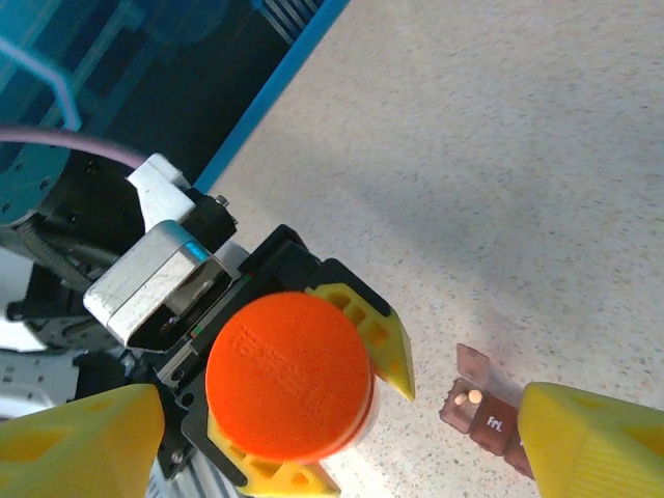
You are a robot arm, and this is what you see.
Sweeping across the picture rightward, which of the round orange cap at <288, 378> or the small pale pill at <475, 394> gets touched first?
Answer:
the round orange cap
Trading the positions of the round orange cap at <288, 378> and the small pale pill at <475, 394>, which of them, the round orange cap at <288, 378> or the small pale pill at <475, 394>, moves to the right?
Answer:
the round orange cap
